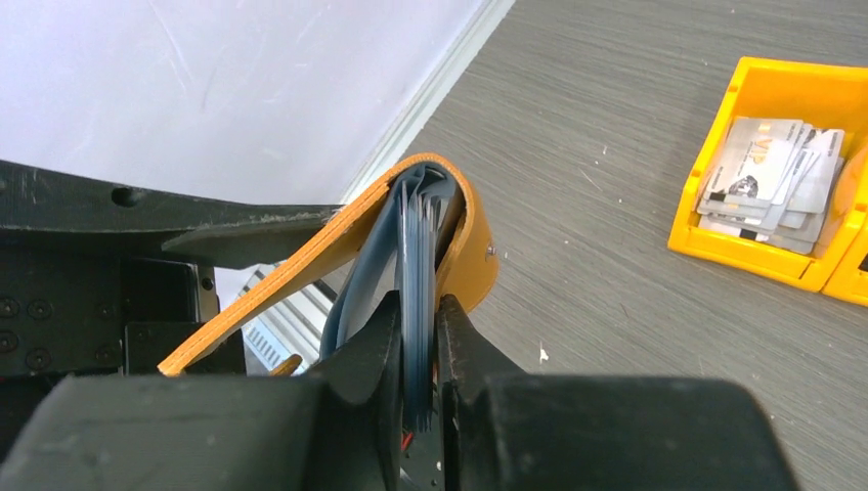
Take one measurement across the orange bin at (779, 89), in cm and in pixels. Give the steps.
Real size ≈ 18.9 cm
Edge pixels: (767, 277), (787, 62)
Size in the image = √((787 − 767)² + (277 − 62)²) = 216 px
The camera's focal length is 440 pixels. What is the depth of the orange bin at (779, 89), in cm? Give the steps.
Depth = focal length × real size / size in the image = 440 × 18.9 / 216 = 38.5 cm
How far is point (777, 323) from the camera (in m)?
0.391
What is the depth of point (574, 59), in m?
0.567
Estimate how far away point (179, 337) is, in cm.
16.2
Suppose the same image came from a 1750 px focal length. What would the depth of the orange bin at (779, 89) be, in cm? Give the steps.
Depth = focal length × real size / size in the image = 1750 × 18.9 / 216 = 153.1 cm
